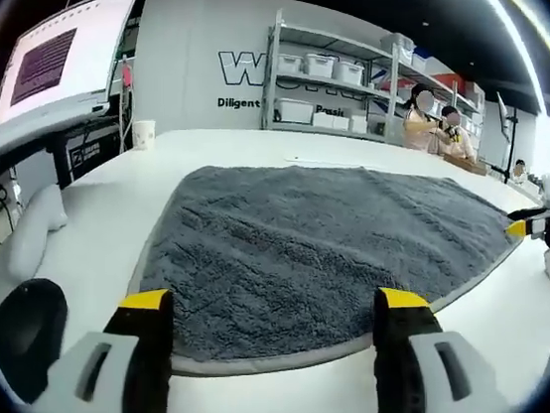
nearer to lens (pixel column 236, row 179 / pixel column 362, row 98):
pixel column 236, row 179
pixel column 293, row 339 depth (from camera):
10 cm
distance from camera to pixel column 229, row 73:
221 cm
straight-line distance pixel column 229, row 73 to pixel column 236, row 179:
254 cm
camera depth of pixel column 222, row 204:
23 cm
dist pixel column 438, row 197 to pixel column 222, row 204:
40 cm
